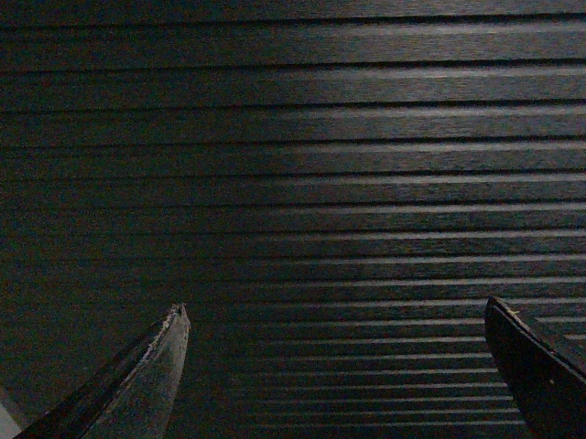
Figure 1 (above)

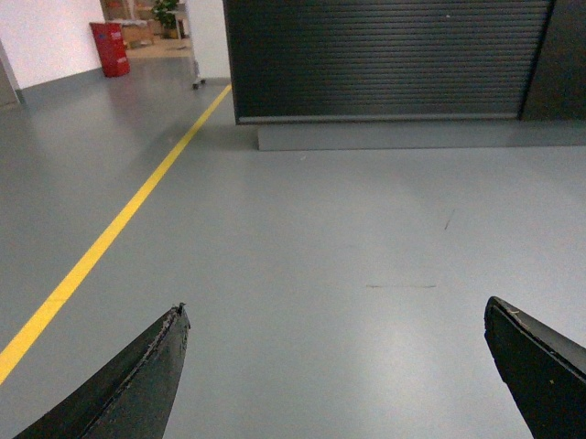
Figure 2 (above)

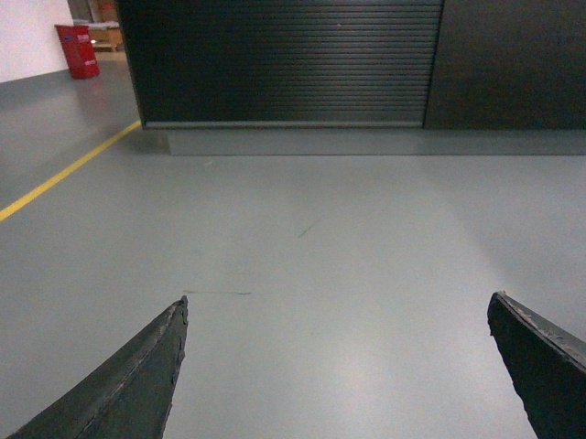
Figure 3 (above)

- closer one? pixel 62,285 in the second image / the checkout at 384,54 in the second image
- Pixel 62,285 in the second image
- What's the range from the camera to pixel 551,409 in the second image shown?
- 77 millimeters
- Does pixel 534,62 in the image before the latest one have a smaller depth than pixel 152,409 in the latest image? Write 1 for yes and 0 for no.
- 0
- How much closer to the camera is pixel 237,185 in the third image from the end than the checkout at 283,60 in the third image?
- 1317 millimeters
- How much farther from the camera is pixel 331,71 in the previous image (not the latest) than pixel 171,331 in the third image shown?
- 1496 millimeters
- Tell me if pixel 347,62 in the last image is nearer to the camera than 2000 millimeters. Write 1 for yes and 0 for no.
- 1
